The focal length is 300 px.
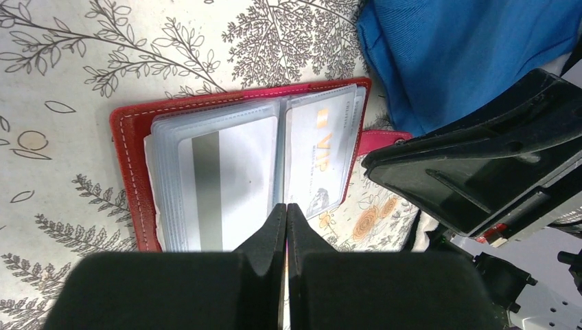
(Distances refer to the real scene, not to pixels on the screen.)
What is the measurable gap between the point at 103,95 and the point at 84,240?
6.4 centimetres

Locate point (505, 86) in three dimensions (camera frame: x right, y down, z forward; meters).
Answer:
(0.238, -0.091, 0.326)

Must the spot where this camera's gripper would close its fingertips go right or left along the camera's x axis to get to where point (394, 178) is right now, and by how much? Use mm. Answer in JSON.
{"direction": "right", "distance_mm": 67}

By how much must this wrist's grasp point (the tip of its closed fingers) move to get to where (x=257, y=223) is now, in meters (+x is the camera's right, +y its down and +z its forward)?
(-0.019, 0.015, 0.031)

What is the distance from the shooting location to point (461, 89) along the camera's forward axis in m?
0.24

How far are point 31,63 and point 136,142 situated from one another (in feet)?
0.13

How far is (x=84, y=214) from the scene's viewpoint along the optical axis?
0.12 metres

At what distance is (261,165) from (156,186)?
54mm

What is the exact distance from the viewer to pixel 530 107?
0.573 ft

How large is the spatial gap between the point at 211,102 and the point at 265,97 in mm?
30

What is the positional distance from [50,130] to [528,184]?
0.23m

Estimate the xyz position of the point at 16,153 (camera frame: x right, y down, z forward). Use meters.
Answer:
(-0.092, -0.005, 0.097)

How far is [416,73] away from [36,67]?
19.3cm

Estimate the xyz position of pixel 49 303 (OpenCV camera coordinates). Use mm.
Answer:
(-105, 58, 126)

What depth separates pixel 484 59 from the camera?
9.45 inches

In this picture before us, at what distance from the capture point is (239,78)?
0.456ft

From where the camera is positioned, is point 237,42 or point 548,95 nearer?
point 237,42

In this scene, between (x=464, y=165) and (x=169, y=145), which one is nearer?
(x=169, y=145)

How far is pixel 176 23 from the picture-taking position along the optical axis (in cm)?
11.1

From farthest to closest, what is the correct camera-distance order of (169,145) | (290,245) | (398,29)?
(398,29)
(169,145)
(290,245)

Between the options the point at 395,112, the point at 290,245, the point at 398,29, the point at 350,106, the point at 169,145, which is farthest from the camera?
the point at 395,112

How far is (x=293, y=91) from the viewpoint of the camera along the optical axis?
16.3cm

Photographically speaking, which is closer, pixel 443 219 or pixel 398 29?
pixel 398 29

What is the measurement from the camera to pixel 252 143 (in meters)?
0.15

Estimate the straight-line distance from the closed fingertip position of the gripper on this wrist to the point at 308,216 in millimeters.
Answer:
74

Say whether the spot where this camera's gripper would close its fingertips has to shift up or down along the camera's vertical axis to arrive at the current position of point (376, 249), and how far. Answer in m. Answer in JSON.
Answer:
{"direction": "down", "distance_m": 0.083}

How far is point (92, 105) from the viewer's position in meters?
0.10
